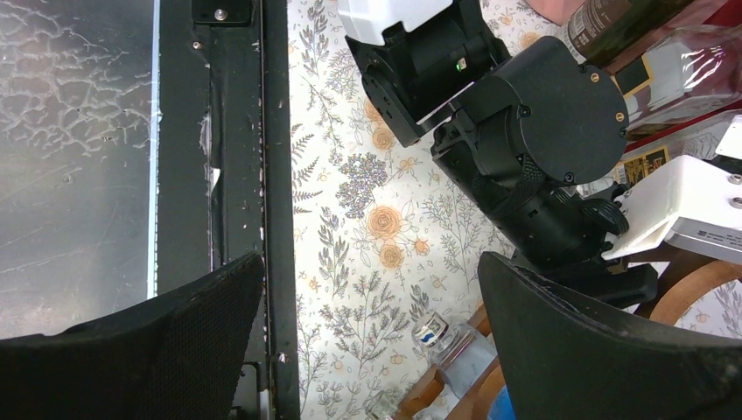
**Question:** Need the left-right offset of the wine bottle at pixel (681, 80) wrt the fingertips. Report lengths in centimetres. Digits only. Positive means right.
**Answer:** +26.5

**Question:** gripper pushed 10 cm where it points... still short of the wine bottle at pixel (681, 80)?
**Answer:** Yep

